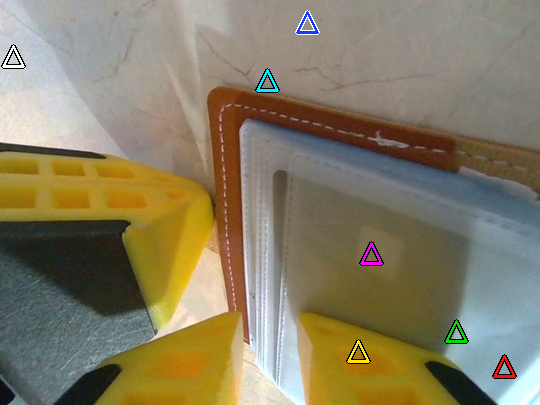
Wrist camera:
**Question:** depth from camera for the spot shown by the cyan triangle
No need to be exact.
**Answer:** It's about 8 cm away.

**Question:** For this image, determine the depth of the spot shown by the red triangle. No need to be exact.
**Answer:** 6 cm or so.

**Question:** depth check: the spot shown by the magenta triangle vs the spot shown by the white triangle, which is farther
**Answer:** The spot shown by the white triangle, by depth.

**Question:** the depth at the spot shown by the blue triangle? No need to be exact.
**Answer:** Estimated at 6 cm.

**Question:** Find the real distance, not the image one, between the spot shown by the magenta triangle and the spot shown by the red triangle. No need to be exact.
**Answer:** Approximately 3 cm.

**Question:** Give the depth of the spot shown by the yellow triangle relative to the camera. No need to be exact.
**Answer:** It's 7 cm away.

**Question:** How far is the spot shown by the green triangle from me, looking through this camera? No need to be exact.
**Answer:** Approximately 6 cm.

